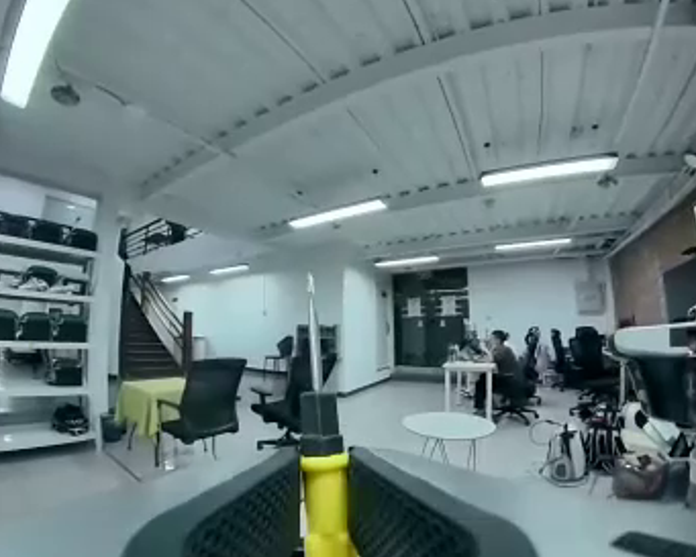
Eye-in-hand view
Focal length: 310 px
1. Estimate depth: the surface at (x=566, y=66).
approx. 175 centimetres
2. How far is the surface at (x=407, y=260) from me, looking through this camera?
approx. 593 centimetres
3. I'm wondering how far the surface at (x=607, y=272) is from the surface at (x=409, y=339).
approx. 433 centimetres
